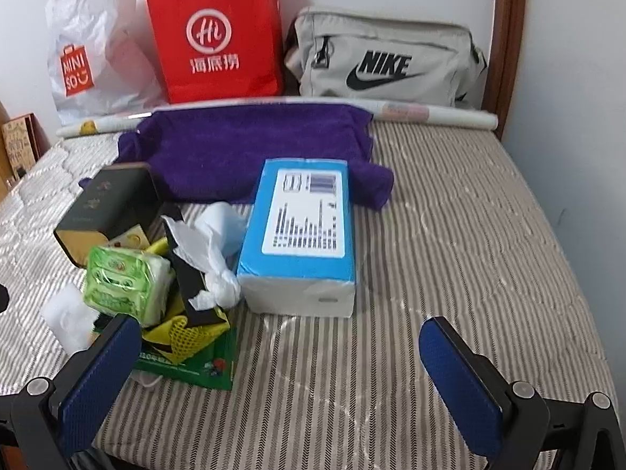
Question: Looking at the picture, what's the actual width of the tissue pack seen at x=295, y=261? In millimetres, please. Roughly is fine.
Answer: 86 millimetres

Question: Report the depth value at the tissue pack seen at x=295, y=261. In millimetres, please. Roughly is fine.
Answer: 244 millimetres

